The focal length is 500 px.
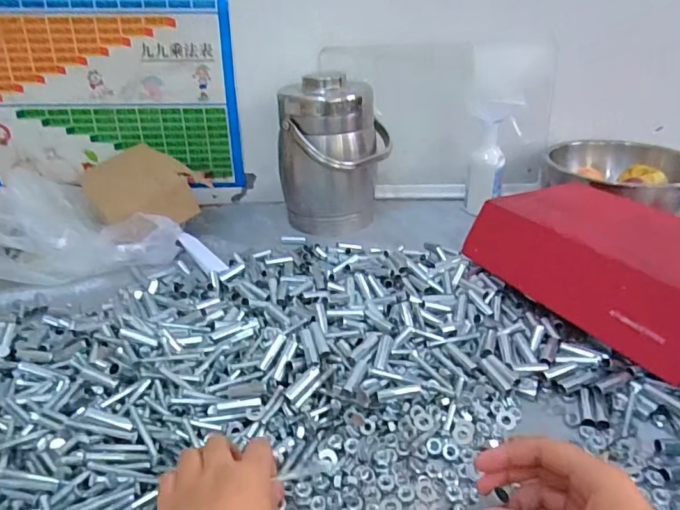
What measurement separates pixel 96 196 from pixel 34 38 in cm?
30.2

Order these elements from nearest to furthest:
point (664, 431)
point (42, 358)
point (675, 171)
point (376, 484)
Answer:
point (376, 484), point (664, 431), point (42, 358), point (675, 171)

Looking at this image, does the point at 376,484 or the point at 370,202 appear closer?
the point at 376,484

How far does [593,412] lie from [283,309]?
33.0 cm

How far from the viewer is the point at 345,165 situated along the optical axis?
2.473 feet

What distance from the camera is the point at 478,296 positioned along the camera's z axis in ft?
1.872

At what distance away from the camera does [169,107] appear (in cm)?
86.1

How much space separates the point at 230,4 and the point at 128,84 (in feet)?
0.724

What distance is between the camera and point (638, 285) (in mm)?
483

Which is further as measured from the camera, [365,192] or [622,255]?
[365,192]

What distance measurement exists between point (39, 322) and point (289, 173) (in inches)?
15.73

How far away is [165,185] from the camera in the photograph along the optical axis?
0.722 m

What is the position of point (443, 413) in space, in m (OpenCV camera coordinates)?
(0.091, 0.141, 0.438)

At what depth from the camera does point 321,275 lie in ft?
2.025

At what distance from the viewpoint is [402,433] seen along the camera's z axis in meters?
0.422

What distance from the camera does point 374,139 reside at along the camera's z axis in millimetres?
779

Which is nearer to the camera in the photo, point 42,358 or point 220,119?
point 42,358

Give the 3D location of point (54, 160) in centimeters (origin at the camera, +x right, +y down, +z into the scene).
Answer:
(-51.9, -17.2, 90.1)

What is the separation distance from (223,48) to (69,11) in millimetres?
247

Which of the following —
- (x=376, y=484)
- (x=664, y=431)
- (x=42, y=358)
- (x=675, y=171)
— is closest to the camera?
(x=376, y=484)

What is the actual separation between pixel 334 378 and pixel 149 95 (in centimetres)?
64.3

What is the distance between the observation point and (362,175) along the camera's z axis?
0.793 meters

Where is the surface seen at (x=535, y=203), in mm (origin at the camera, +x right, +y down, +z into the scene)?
(260, -68, 656)
